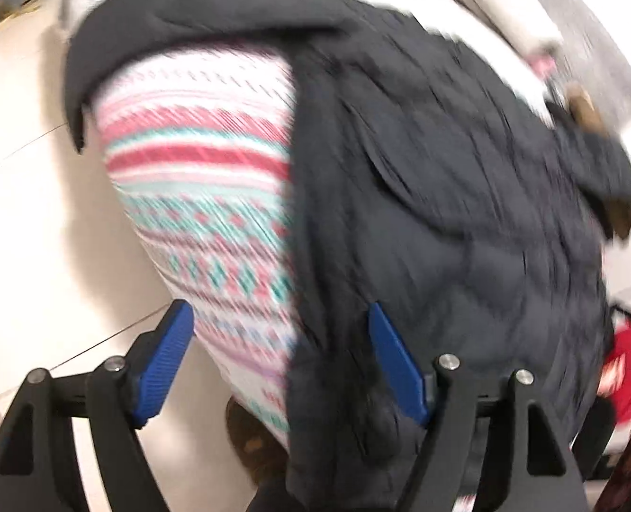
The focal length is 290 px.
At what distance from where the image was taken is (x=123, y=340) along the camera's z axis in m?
0.416

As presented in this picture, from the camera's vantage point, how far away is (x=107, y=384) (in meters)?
0.056

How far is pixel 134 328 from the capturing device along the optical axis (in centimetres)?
43.0

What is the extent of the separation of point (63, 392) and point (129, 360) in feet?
0.080

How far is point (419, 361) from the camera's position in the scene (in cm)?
7.9

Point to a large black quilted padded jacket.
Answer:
(456, 197)

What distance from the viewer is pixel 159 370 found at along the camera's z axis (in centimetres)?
7.1

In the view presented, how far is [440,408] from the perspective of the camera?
6.1cm

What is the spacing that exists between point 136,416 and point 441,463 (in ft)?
0.230

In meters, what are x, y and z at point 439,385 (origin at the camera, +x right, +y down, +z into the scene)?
(0.036, 0.036, 0.071)

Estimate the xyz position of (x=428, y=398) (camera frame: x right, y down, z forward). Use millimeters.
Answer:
(30, 37, 67)

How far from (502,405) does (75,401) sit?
12.0cm

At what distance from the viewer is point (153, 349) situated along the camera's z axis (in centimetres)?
7.3

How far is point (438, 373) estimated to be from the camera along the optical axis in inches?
2.88
